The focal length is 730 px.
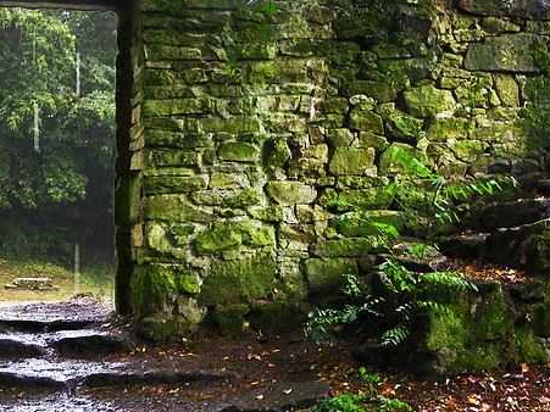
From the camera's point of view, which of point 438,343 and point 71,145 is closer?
point 438,343

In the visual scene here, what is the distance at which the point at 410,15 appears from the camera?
19.4 feet

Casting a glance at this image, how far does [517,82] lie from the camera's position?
6.06m

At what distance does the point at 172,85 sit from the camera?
18.5ft

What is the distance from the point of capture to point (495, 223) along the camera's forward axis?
17.8ft

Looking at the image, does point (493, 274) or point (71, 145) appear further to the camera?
point (71, 145)

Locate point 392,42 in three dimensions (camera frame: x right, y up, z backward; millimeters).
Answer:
(954, 1318, -5897)

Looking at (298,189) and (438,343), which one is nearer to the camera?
(438,343)

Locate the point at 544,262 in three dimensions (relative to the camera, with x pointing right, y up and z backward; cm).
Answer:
(167, -35, -432)

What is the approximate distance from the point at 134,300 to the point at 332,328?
1.49m

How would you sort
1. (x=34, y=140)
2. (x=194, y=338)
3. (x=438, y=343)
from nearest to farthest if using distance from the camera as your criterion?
1. (x=438, y=343)
2. (x=194, y=338)
3. (x=34, y=140)

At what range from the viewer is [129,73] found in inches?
243

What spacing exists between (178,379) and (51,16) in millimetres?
13019

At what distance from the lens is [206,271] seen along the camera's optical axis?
5.52 meters

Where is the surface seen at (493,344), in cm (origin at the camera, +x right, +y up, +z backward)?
(131, -83, -418)

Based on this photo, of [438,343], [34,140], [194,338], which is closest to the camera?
[438,343]

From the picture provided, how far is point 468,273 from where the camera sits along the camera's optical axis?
4617mm

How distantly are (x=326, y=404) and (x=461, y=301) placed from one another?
104 cm

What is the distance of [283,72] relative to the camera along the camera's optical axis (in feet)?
19.0

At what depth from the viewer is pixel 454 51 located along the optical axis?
5.99m

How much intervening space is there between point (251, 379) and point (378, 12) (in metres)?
3.15

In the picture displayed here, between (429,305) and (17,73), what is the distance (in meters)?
13.3

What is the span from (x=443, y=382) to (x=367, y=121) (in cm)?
245
